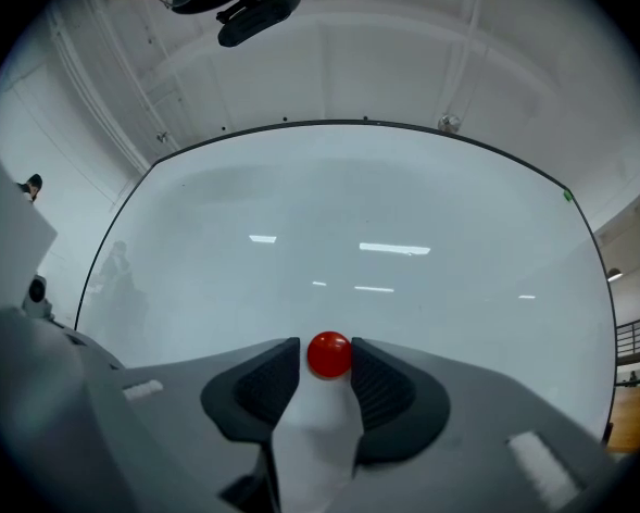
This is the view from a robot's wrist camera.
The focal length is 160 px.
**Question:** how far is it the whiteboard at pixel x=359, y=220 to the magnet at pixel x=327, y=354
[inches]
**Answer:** ~4 inches

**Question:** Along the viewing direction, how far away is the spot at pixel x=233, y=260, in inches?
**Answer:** ~6 inches

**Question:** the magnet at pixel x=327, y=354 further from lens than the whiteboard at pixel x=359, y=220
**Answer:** no

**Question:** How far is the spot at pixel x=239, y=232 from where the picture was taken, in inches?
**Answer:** ~6 inches

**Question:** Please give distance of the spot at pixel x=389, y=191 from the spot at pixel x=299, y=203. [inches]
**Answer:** ~4 inches

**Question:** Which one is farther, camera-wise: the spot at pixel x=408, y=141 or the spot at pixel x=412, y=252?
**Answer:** the spot at pixel x=408, y=141

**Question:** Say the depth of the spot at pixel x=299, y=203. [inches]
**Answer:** ~6 inches

